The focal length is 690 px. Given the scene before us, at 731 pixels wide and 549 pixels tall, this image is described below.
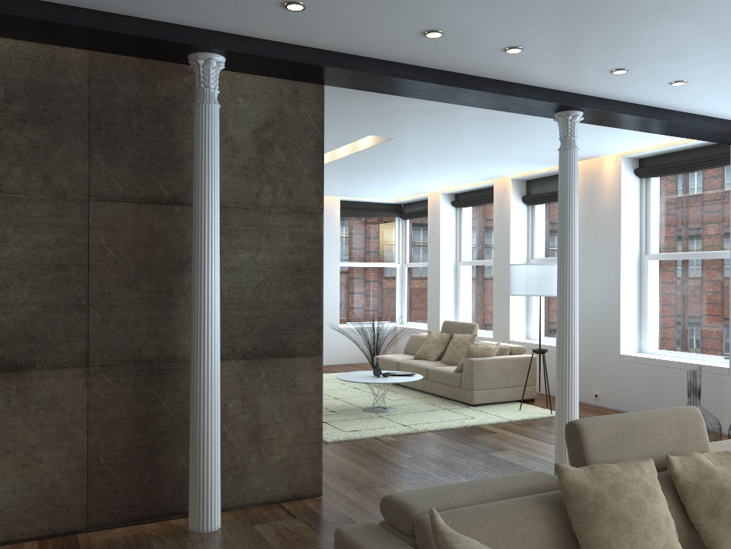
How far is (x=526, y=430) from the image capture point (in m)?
6.97

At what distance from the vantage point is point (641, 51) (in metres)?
4.37

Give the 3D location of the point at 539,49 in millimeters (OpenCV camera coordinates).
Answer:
(1101, -1424, 4341)

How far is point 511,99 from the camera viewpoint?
5161 mm

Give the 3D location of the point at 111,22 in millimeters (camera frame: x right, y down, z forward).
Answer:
(-1399, -1391, 3818)

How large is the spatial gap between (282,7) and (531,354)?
6.83 metres

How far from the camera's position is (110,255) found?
4.21m

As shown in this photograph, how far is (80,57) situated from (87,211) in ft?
3.02

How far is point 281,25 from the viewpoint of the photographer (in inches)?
157

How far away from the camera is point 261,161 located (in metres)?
4.65

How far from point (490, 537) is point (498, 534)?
40mm

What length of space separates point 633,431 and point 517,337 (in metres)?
7.03

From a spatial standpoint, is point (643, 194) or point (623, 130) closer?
point (623, 130)

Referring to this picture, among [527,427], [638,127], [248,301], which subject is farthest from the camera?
[527,427]

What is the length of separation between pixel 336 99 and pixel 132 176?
1968 mm

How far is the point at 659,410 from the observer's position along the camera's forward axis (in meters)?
3.10

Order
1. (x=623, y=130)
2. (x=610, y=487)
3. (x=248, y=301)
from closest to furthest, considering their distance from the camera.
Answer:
(x=610, y=487) → (x=248, y=301) → (x=623, y=130)

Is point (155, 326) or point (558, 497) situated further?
point (155, 326)

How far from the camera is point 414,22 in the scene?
12.8ft

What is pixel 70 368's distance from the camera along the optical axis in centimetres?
411

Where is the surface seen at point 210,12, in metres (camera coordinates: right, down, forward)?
(-0.85, -1.44, 3.80)

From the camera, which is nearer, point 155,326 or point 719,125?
point 155,326

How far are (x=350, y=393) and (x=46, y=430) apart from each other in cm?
537
